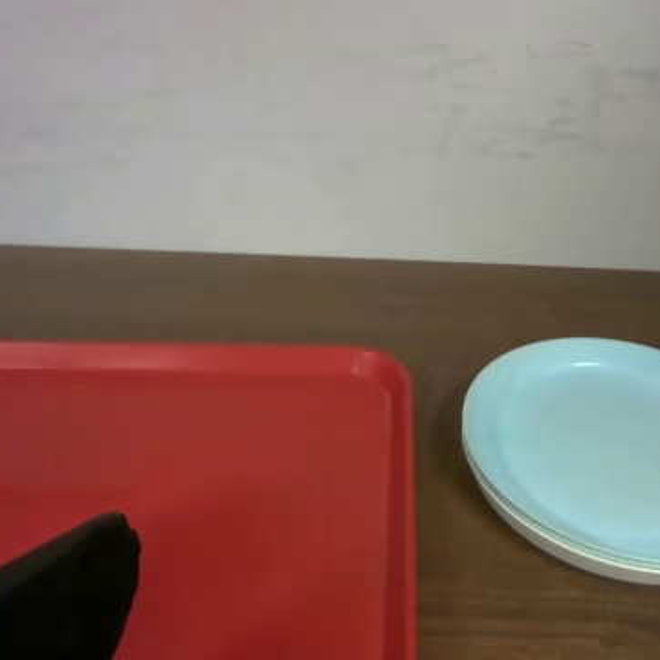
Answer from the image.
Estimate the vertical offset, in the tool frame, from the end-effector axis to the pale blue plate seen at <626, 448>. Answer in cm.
Move the gripper 14.6 cm down.
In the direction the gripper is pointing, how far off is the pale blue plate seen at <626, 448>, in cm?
That'd be 22.8 cm.
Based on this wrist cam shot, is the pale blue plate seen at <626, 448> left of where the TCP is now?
nope
